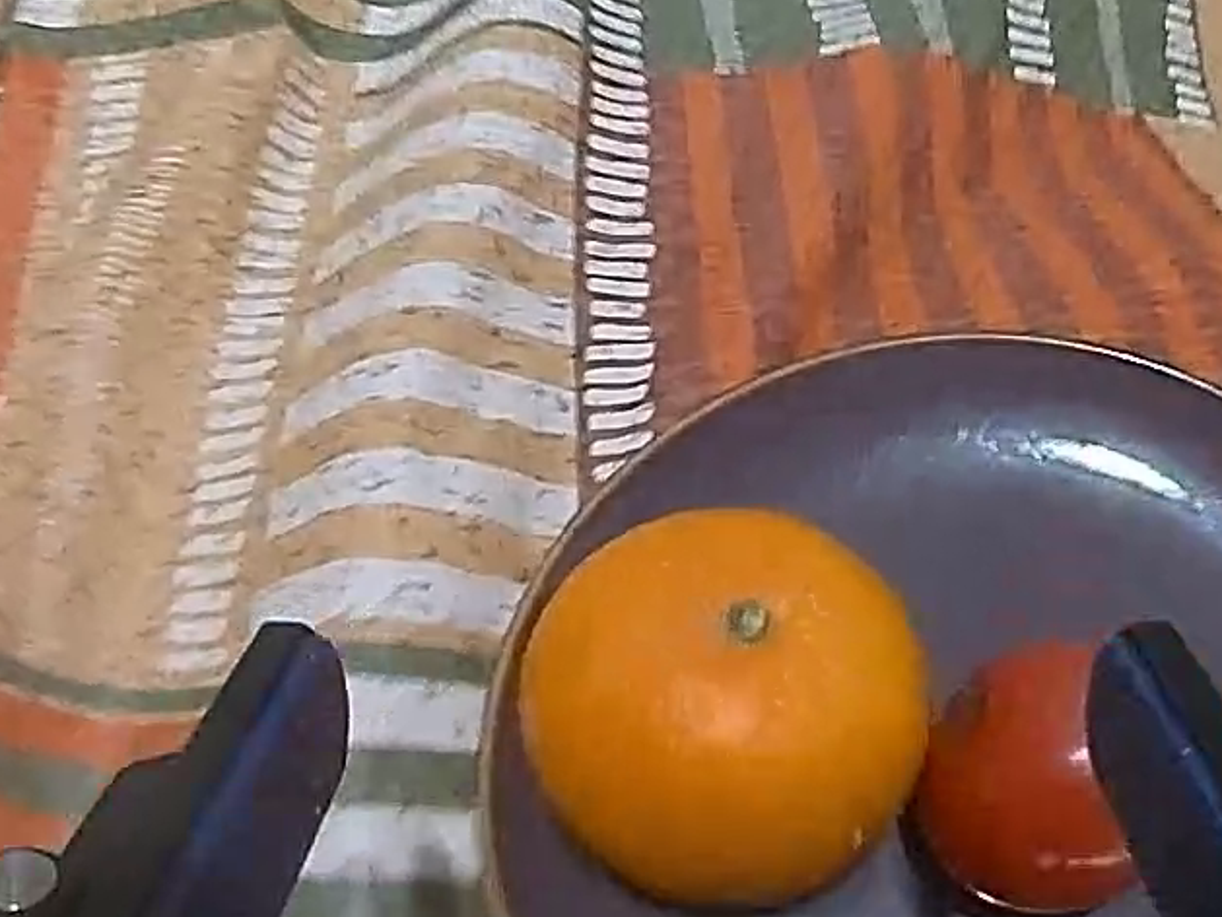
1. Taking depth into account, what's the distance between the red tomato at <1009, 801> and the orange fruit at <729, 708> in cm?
4.7 cm
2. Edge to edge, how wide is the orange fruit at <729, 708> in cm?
6.4 cm
